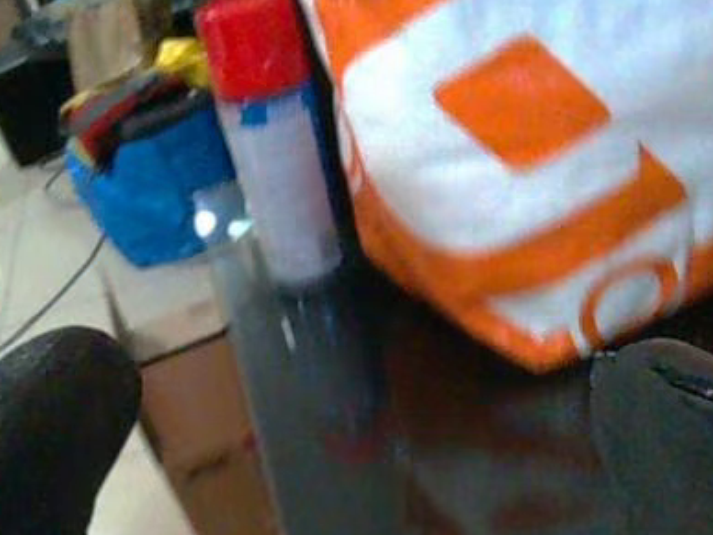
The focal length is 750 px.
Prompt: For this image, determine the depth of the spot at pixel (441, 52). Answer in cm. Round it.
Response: 31 cm

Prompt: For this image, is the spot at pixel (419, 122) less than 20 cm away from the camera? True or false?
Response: False

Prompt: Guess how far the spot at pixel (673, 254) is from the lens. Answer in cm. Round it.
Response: 34 cm

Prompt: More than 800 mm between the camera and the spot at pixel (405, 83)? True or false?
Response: False

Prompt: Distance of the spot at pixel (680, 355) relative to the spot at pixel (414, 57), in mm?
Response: 249 mm

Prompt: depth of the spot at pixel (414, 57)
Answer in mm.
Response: 319 mm

